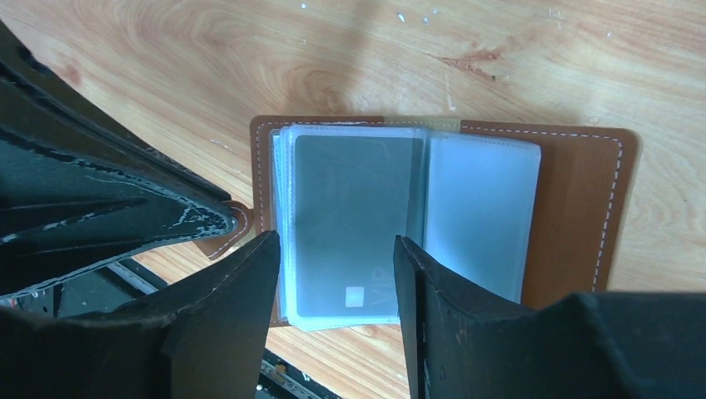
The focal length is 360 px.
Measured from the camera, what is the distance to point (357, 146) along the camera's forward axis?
5.82 inches

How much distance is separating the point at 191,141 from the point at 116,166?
4.44 inches

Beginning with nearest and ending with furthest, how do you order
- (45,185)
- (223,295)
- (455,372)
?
(455,372)
(223,295)
(45,185)

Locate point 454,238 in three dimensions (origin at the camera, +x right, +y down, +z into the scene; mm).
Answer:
(43, 17, 147)

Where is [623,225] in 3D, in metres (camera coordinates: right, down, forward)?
(0.108, 0.011, 0.140)

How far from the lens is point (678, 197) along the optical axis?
0.131 m

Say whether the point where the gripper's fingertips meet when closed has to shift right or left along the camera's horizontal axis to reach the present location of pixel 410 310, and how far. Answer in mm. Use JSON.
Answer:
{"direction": "right", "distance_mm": 23}

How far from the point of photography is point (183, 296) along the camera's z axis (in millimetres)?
80

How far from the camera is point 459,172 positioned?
140mm

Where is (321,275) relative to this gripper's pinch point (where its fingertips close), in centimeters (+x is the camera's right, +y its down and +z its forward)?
(-0.7, 1.8, 1.4)

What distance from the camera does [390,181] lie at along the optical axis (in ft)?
0.499

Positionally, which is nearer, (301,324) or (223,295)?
(223,295)

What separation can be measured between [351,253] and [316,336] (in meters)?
0.083

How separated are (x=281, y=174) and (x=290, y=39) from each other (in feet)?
0.236

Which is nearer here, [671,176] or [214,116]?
[671,176]

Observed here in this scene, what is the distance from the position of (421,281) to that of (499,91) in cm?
9.4

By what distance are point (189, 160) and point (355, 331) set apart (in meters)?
0.144

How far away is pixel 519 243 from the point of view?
13.6cm

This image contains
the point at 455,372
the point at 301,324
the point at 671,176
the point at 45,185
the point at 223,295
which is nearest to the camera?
the point at 455,372

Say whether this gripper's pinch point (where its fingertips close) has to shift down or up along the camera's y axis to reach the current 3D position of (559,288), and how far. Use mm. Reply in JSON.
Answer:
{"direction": "down", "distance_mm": 21}

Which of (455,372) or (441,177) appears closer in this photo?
(455,372)

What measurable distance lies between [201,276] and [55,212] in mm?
59

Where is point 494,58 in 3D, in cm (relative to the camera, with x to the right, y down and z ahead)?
(5.9, -5.6, 14.3)

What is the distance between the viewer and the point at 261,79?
7.37 inches

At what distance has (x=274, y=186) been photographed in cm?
15.7

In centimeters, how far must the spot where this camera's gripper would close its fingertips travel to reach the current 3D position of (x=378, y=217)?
2.2

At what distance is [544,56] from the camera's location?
0.137m
